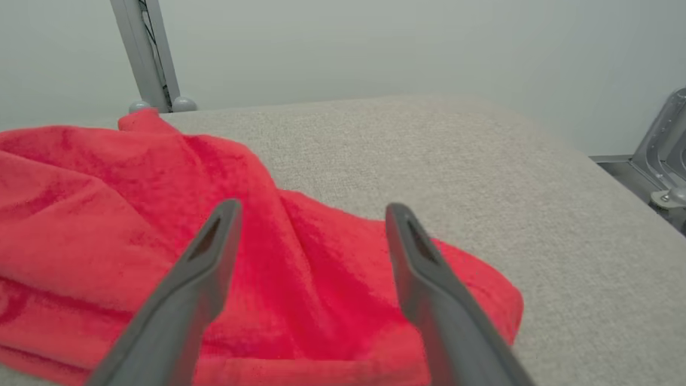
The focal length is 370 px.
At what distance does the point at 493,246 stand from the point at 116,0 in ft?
1.905

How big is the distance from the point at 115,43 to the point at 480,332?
639 millimetres

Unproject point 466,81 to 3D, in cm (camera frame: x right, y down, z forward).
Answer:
(22.2, -20.3, 67.9)

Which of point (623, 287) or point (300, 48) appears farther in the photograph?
point (300, 48)

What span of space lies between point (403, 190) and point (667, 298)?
15.4cm

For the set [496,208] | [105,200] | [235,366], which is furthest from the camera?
[496,208]

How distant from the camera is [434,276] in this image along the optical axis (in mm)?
82

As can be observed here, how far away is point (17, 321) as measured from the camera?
142 mm

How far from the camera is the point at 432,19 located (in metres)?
0.597

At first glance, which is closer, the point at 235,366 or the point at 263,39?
the point at 235,366

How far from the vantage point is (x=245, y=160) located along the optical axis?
0.699 feet

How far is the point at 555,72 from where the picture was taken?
693 mm

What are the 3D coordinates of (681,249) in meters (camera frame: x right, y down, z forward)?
(0.211, 0.036, 0.236)

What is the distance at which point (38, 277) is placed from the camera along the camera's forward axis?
138mm

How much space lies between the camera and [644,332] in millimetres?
185

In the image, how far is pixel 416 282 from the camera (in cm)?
8.3

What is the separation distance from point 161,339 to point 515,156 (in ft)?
0.963
